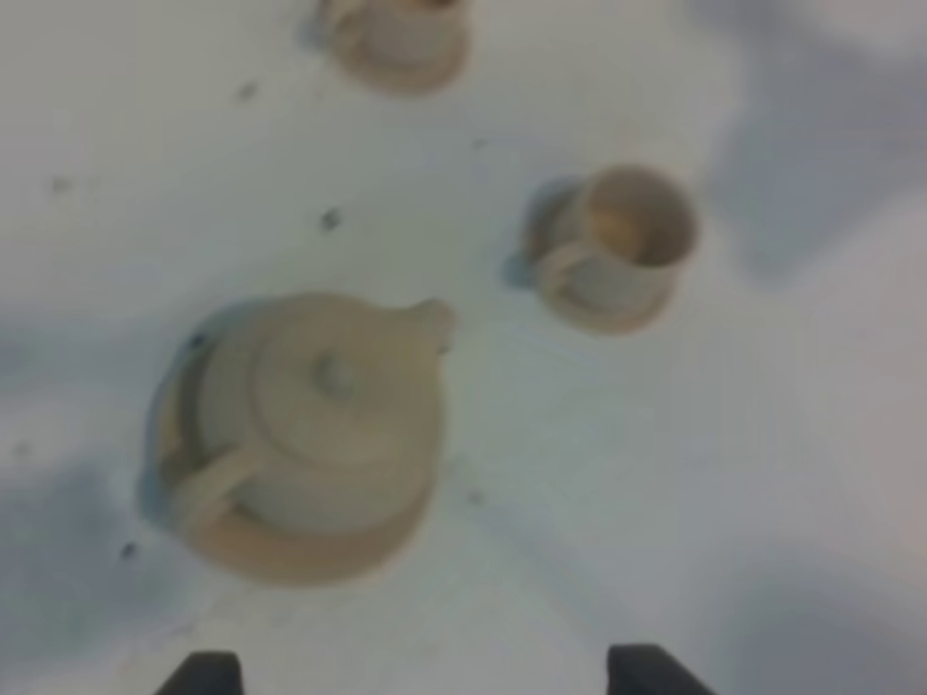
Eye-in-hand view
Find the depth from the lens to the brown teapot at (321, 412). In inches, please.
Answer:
14.3
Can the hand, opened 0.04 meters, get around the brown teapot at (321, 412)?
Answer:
Nope.
